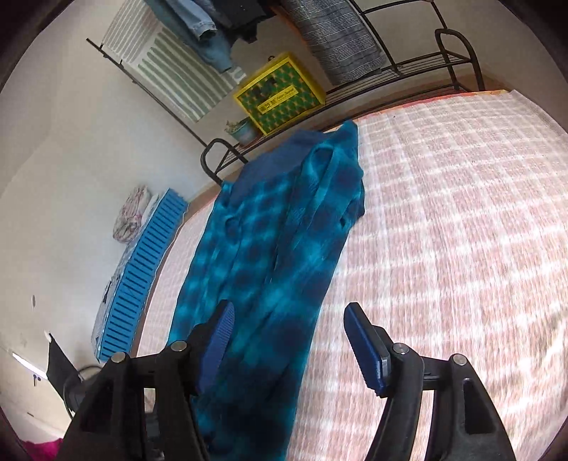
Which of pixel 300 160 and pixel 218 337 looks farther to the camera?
pixel 300 160

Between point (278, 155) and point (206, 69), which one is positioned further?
point (206, 69)

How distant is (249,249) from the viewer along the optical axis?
0.334m

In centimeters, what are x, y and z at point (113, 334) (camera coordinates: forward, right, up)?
(118.2, -131.8, -67.3)

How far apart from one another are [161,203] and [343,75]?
189.7 cm

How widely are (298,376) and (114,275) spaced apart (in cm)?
236.3

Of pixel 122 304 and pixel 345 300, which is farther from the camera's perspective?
pixel 122 304

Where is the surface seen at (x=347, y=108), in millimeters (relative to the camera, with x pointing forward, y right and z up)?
(1008, 338, 772)

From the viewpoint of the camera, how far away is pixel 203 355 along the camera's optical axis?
72 millimetres

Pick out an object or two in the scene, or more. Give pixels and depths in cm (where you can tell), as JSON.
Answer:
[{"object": "black metal rack", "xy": [408, 71]}, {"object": "blue slatted panel", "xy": [138, 277], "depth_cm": 151.1}, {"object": "yellow box", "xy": [280, 94], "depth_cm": 72.0}]

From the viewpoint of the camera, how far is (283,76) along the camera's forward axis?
0.649m

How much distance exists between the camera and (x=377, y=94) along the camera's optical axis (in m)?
0.880

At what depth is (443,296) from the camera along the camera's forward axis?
0.145m

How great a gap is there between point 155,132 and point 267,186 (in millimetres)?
1696

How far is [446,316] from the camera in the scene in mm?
135

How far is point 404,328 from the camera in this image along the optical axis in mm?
154

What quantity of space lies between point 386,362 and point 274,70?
917 millimetres

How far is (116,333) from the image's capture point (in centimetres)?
120.6
